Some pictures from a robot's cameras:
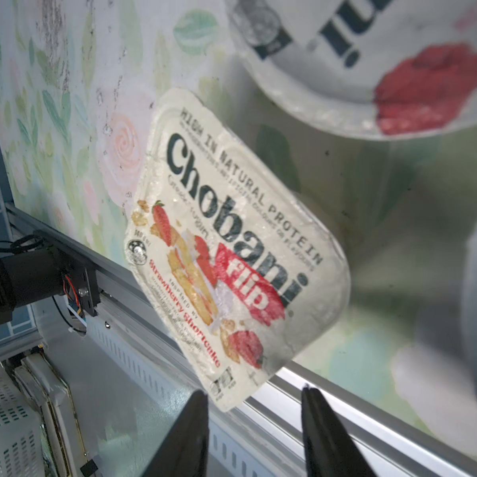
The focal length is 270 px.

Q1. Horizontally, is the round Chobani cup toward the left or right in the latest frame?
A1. right

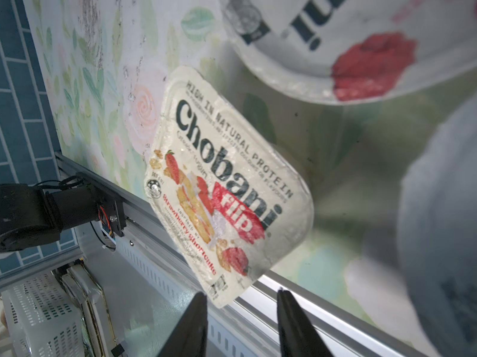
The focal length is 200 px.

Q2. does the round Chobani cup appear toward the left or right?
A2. right

